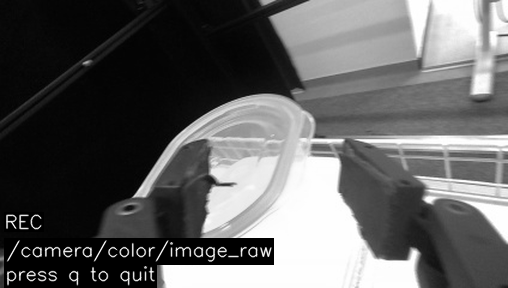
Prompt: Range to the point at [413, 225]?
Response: Around 7.0 cm.

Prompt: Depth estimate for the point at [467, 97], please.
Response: Around 125.3 cm.

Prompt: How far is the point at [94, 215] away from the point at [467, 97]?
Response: Around 175.4 cm.

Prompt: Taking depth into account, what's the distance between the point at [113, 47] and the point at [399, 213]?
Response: Around 117.5 cm.

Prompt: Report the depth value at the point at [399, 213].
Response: Around 7.0 cm.

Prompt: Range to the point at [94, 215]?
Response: Around 101.1 cm.

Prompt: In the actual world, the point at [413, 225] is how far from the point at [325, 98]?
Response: Around 181.6 cm.

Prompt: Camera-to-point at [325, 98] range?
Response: Around 179.7 cm.

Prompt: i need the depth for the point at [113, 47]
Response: Around 100.9 cm.

